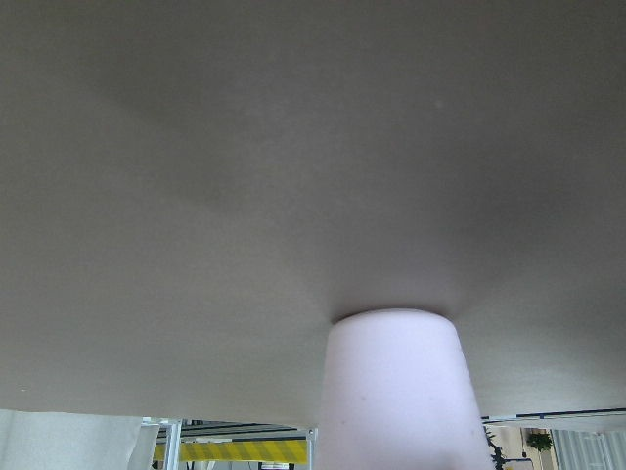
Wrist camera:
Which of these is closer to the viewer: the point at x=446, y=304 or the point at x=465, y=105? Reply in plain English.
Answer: The point at x=446, y=304 and the point at x=465, y=105 differ in depth, and the closer of them is the point at x=465, y=105.
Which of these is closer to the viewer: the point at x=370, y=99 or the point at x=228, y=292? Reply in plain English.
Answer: The point at x=370, y=99 and the point at x=228, y=292 differ in depth, and the closer of them is the point at x=370, y=99.
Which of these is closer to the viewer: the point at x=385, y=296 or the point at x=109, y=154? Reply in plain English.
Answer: The point at x=385, y=296 and the point at x=109, y=154 differ in depth, and the closer of them is the point at x=109, y=154.
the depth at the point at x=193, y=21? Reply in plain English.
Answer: The point at x=193, y=21 sits 4.9 cm from the camera.
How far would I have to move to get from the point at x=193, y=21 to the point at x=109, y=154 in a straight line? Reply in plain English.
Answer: Measured point to point, the point at x=193, y=21 and the point at x=109, y=154 are 3.1 cm apart.
